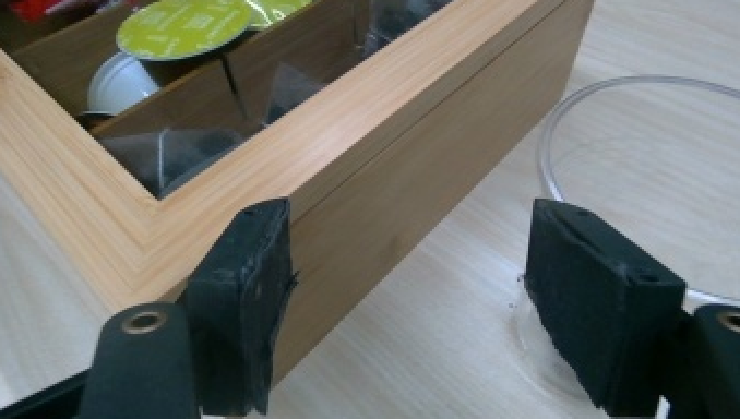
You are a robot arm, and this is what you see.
In the depth comparison of the point at x=20, y=300 and the point at x=603, y=62, the closer one is the point at x=20, y=300.
The distance from the camera to the point at x=256, y=84 comes out to 0.195 m.
Measured from the camera, the farther of the point at x=263, y=20 and the point at x=437, y=16 is the point at x=263, y=20.
Weighing the point at x=428, y=280 against the point at x=158, y=94 for camera distance, the nearer is the point at x=158, y=94.
